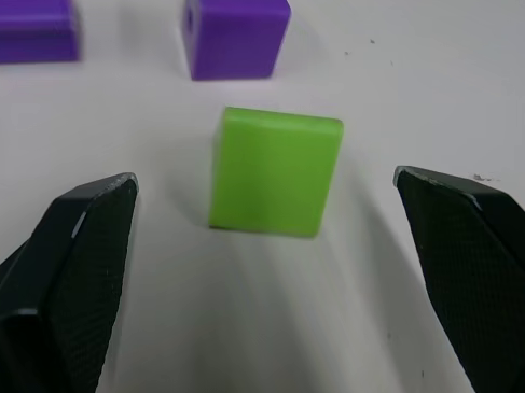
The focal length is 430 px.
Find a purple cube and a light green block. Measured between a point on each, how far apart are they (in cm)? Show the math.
Purple cube: at (236, 15), depth ≈ 15.0 cm
Light green block: at (274, 163), depth ≈ 11.2 cm
Difference in the image plane ≈ 5.2 cm
Depth difference = 15.0 − 11.2 = 3.8 cm
Straight-line distance = √(difference in the image plane² + depth difference²) = √(5.2² + 3.8²) = 6.4 cm
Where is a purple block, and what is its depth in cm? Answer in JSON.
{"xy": [21, 6], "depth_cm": 14.8}
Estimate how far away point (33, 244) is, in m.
0.065
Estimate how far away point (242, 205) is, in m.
0.118
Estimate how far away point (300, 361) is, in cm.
10.5
